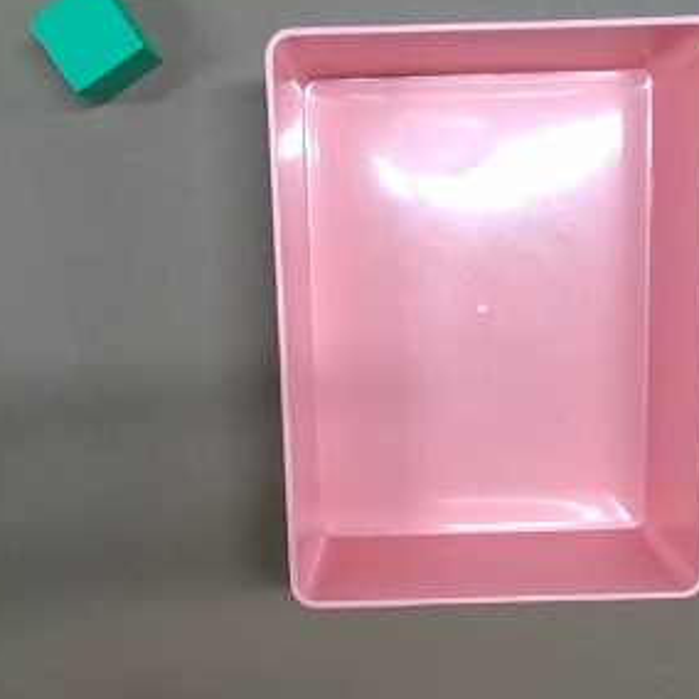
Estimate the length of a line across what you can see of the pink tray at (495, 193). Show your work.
Real size ~ 32.6 cm
Opposite edges: (493, 26), (510, 599)
Size in pixels = sqrt((510 - 493)**2 + (599 - 26)**2) = 573 px
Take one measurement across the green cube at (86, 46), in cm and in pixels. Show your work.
Real size ~ 5.3 cm
Opposite edges: (57, 67), (132, 15)
Size in pixels = sqrt((132 - 57)**2 + (67 - 15)**2) = 91 px
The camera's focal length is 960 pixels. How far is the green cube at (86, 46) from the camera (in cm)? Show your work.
Depth = focal length * real size / size in pixels = 960 * 5.3 / 91 = 55.9 cm
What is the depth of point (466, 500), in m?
0.65
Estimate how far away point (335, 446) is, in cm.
64.2
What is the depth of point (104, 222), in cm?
61.6
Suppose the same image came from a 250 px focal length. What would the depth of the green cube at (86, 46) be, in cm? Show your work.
Depth = focal length * real size / size in pixels = 250 * 5.3 / 91 = 14.6 cm
